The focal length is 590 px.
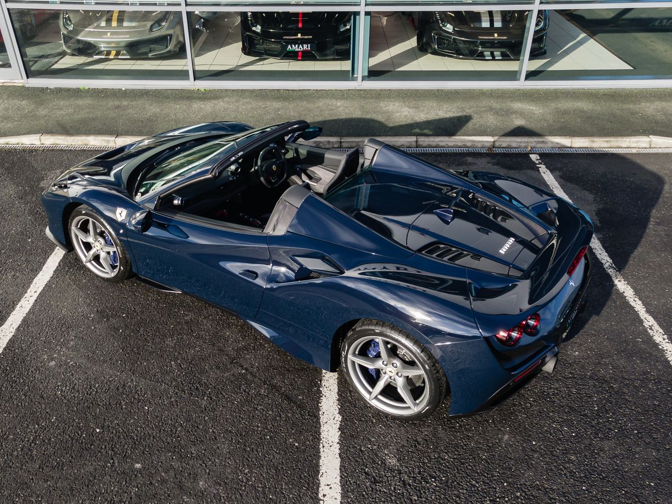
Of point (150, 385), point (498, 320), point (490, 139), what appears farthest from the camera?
point (490, 139)

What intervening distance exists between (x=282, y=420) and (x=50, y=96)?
7476 millimetres

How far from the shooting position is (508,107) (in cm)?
853

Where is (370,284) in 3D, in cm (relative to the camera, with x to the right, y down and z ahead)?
(20, 20, 353)

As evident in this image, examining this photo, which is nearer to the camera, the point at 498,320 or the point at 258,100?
the point at 498,320

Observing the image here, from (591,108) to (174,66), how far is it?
6.29 meters

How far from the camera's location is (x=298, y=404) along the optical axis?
395cm

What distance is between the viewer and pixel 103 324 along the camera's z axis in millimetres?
4604

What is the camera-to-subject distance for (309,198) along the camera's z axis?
387 centimetres

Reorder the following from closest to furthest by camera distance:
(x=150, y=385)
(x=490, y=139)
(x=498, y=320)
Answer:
(x=498, y=320) → (x=150, y=385) → (x=490, y=139)

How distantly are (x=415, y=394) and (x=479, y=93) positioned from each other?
6.38 m

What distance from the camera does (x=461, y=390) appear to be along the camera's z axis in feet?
11.3

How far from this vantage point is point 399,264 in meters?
3.61

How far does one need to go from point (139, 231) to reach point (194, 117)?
428 centimetres

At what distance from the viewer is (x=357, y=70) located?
9131 mm

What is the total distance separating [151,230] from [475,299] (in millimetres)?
2418

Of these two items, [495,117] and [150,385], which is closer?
[150,385]

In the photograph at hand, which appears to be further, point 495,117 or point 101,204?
point 495,117

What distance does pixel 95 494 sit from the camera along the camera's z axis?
11.0ft

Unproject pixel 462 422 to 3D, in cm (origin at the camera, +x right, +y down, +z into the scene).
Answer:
(82, 110, 384)

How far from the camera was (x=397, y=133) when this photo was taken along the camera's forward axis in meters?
7.81

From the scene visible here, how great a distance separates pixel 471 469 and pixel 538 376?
0.98 meters

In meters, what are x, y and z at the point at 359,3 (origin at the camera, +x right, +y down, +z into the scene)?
(0.34, -3.67, 8.70)
